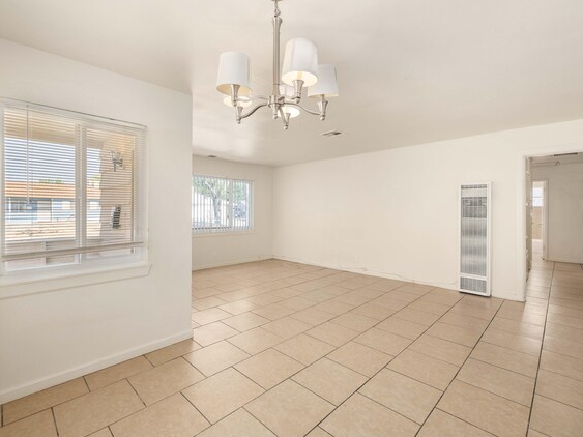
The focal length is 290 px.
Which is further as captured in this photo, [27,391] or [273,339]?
[273,339]

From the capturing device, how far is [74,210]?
2.21 meters

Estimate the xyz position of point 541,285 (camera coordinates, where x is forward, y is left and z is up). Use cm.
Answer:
(524, -438, -118)

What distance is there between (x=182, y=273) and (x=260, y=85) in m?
2.02

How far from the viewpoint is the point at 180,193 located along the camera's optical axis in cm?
285

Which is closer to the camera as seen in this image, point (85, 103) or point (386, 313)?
point (85, 103)

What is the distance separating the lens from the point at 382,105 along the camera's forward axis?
3.27 meters

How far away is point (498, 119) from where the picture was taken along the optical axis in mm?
3812

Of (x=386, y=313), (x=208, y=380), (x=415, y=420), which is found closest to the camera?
(x=415, y=420)

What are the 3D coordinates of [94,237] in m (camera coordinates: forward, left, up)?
(2.33, 1.65, -0.16)

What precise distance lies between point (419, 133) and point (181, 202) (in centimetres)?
365

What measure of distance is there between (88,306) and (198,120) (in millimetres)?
2537

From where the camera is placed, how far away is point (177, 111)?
111 inches

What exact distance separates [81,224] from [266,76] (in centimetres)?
199

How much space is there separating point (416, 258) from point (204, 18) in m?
4.93

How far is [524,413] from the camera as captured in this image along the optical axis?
1958 millimetres

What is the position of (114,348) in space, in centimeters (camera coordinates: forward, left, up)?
(244, 155, -113)

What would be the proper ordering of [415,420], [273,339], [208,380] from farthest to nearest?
1. [273,339]
2. [208,380]
3. [415,420]

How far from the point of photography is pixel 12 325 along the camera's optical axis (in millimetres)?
1956

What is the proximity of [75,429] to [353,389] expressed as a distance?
1845 mm

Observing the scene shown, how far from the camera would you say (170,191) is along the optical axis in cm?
278

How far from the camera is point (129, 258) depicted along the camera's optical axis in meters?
2.57
